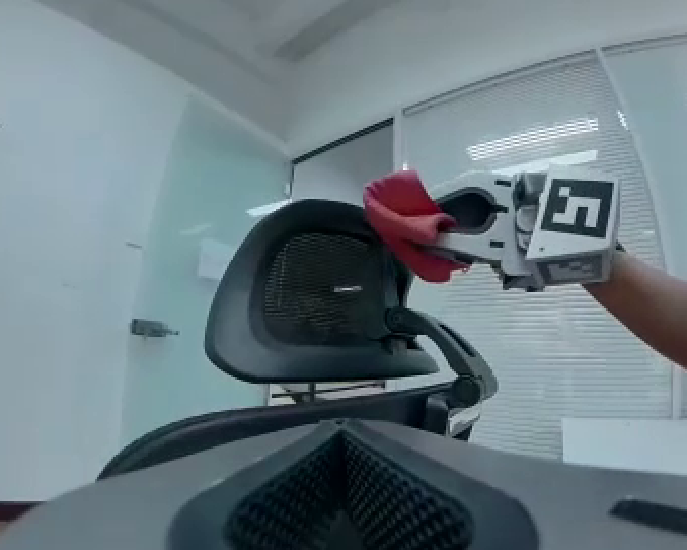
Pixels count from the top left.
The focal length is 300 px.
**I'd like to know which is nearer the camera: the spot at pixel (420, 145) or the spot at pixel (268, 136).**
spot at pixel (420, 145)

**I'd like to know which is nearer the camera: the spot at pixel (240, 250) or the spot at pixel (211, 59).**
spot at pixel (240, 250)

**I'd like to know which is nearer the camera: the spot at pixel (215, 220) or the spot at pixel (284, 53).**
spot at pixel (215, 220)

